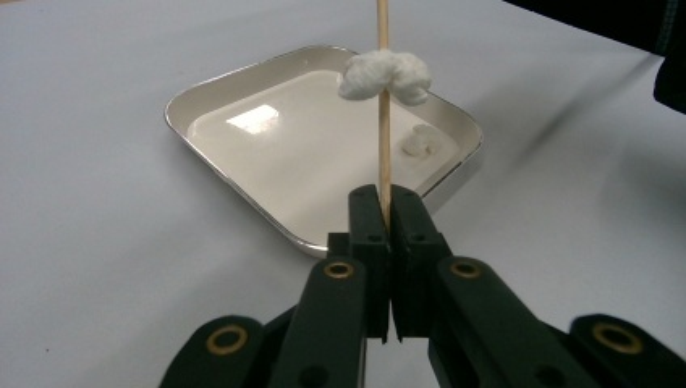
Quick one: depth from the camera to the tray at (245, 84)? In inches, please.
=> 9.3 in
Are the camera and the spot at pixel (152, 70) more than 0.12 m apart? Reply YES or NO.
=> YES
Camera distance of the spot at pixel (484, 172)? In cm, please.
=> 22.1 cm
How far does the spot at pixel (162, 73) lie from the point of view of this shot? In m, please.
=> 0.254 m
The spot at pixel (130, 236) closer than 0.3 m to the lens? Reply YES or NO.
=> YES
